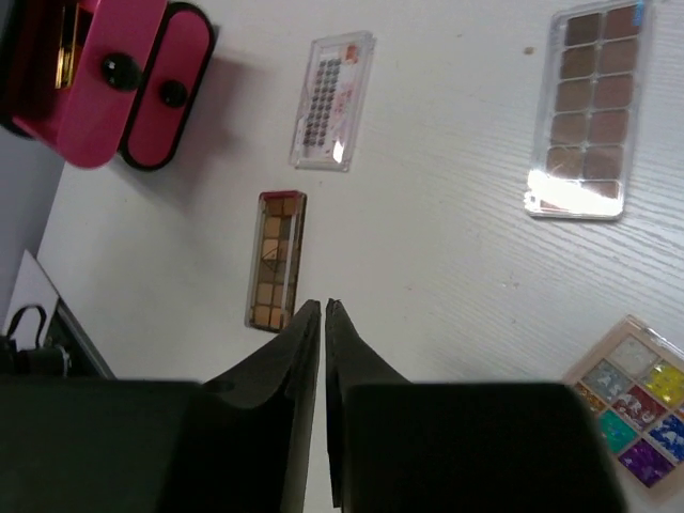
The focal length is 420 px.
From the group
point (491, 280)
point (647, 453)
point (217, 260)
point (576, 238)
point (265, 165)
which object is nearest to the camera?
point (647, 453)

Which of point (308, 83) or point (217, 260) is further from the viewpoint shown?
point (217, 260)

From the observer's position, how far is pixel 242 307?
41.9 cm

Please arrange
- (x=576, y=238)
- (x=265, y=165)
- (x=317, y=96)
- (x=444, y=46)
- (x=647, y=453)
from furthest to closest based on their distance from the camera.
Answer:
1. (x=265, y=165)
2. (x=317, y=96)
3. (x=444, y=46)
4. (x=576, y=238)
5. (x=647, y=453)

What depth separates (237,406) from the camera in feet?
0.140

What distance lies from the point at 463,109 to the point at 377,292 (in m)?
0.149

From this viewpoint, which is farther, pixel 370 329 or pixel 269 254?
pixel 269 254

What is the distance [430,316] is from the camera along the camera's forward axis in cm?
30.1

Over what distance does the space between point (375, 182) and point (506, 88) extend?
0.115 m

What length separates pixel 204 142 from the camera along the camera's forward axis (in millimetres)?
485

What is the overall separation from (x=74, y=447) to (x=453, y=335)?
0.911ft

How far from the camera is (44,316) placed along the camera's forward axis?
2.291 feet

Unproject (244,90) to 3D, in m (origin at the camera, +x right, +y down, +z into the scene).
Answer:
(-0.106, -0.187, 0.452)

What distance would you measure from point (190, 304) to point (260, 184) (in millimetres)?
160

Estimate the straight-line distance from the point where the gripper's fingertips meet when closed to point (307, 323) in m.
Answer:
0.032

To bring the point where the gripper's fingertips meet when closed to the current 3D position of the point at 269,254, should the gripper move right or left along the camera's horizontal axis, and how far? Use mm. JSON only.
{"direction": "left", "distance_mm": 62}

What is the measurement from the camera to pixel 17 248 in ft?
2.552

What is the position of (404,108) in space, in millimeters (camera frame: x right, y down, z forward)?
(49, -122, 331)

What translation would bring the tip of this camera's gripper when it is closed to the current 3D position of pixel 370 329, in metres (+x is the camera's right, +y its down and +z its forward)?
(0.028, 0.036, 0.179)

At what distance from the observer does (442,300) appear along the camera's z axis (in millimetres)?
296

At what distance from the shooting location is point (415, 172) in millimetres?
320

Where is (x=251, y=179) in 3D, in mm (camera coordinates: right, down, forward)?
(-93, -86, 430)

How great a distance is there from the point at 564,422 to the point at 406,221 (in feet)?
0.960

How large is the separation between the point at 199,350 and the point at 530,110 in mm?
384

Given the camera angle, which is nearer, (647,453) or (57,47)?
(647,453)

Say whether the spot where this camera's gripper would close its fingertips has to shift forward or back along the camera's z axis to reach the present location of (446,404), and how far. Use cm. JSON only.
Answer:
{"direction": "back", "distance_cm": 11.6}

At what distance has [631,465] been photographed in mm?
220
